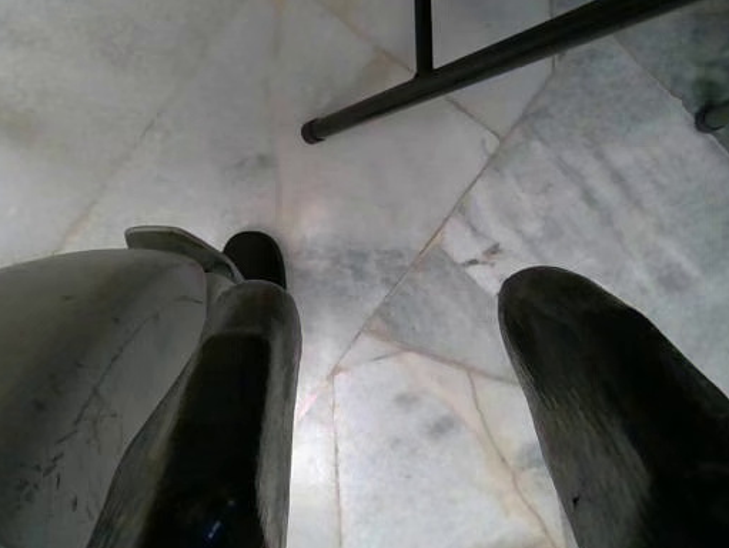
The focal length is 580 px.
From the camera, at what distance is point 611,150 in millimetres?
659

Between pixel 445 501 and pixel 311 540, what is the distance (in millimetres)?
160

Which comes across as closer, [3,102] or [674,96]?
[3,102]

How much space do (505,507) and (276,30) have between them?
591mm

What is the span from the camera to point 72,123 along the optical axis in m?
0.597

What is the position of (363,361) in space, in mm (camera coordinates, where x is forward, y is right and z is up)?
(648, -2, -98)

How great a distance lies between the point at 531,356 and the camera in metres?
0.091

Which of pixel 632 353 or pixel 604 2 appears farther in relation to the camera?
pixel 604 2

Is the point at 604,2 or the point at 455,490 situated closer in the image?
the point at 604,2

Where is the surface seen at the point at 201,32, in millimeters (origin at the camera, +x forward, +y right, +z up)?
(598, -173, 257)

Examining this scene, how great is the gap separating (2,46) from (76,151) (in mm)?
134

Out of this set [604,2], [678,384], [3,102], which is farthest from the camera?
[3,102]

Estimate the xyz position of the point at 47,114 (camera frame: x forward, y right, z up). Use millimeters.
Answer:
(595, -338, 170)

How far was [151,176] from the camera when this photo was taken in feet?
1.995

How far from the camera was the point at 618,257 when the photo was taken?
67.3cm

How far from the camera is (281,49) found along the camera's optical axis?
0.605 metres

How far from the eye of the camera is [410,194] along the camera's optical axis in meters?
0.639

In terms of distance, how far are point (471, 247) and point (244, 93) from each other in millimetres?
300

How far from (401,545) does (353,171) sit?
1.411ft

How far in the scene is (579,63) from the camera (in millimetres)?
646

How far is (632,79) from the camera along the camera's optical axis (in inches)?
25.81

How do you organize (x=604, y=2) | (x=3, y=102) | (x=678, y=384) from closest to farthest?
1. (x=678, y=384)
2. (x=604, y=2)
3. (x=3, y=102)

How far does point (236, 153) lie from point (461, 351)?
1.092 ft
